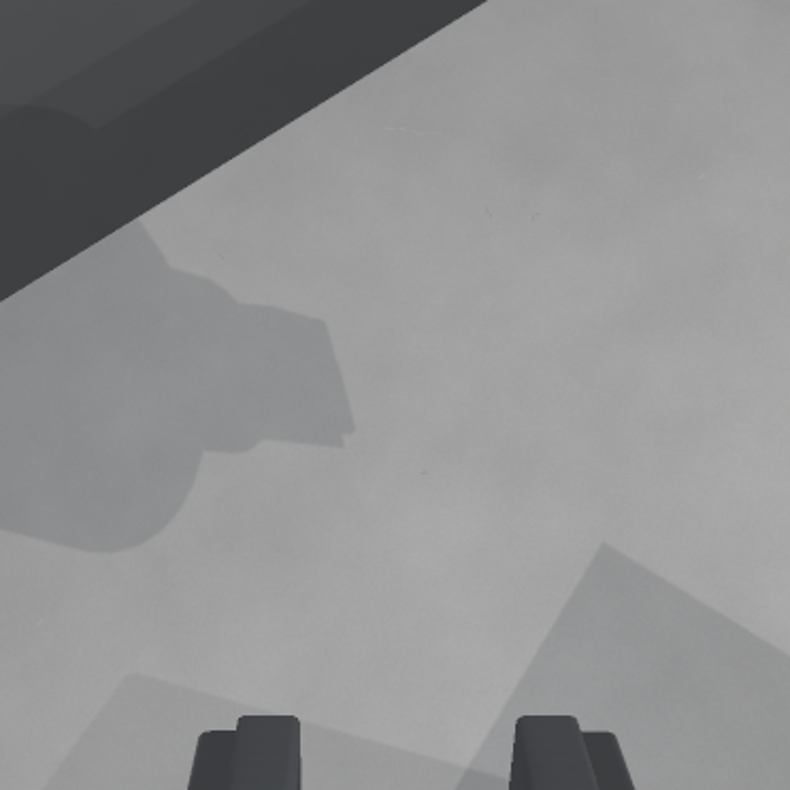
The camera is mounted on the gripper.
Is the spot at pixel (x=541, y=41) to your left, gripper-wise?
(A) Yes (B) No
(B) No
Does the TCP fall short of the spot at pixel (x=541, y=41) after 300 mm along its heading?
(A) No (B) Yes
(A) No
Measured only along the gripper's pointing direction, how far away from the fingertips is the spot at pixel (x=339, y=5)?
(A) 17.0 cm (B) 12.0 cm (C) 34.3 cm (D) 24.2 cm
(C) 34.3 cm
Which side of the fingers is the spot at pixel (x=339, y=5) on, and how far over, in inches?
Left by 0.6 in
